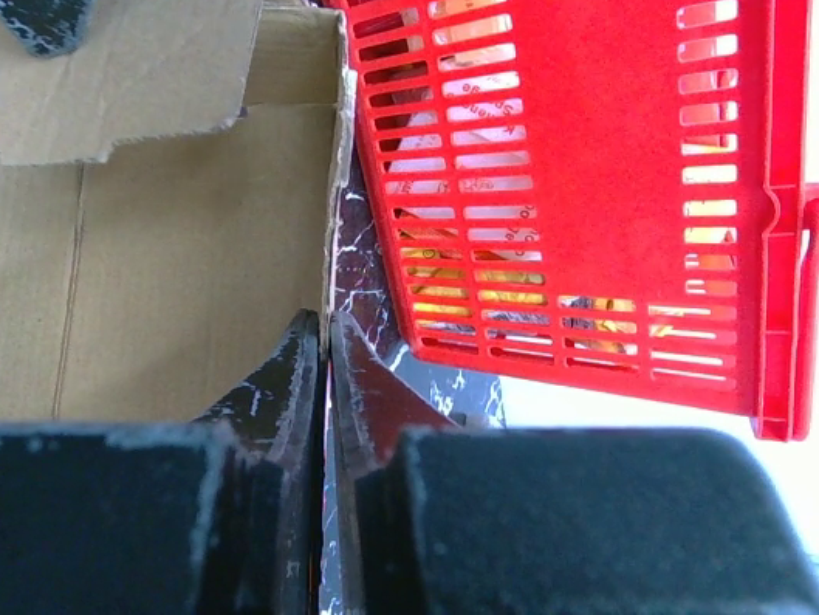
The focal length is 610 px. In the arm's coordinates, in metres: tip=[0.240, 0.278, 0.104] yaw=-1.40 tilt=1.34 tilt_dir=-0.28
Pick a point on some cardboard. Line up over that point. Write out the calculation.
Cardboard: pixel (42, 282)
Spot straight below the gripper: (196, 334)
Error right in the picture ~ -0.017 m
Error up in the picture ~ 0.016 m
Picture right, in the arm's axes = (cos(yaw), sin(yaw)) = (cos(-1.40), sin(-1.40)) = (0.170, -0.985)
Picture up, in the arm's axes = (-sin(yaw), cos(yaw)) = (0.985, 0.170)
Move = error right * picture right + error up * picture up = -0.017 * (0.170, -0.985) + 0.016 * (0.985, 0.170) = (0.013, 0.019) m
Goal = tip + move = (0.240, 0.278) + (0.013, 0.019) = (0.253, 0.297) m
Distance to move = sqrt(0.013**2 + 0.019**2) = 0.023 m
Lined up to begin with (within 0.02 m)? 0.023 >= 0.02, so no
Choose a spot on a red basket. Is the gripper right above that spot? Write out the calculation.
Red basket: pixel (579, 61)
Spot straight below the gripper: (196, 334)
Error right in the picture ~ 0.175 m
Error up in the picture ~ 0.142 m
Picture right, in the arm's axes = (cos(yaw), sin(yaw)) = (cos(-1.40), sin(-1.40)) = (0.170, -0.985)
Picture up, in the arm's axes = (-sin(yaw), cos(yaw)) = (0.985, 0.170)
Move = error right * picture right + error up * picture up = 0.175 * (0.170, -0.985) + 0.142 * (0.985, 0.170) = (0.170, -0.148) m
Goal = tip + move = (0.240, 0.278) + (0.170, -0.148) = (0.410, 0.130) m
Distance to move = sqrt(0.170**2 + (-0.148)**2) = 0.225 m
Lined up (within 0.02 m)? 0.225 >= 0.02, so no
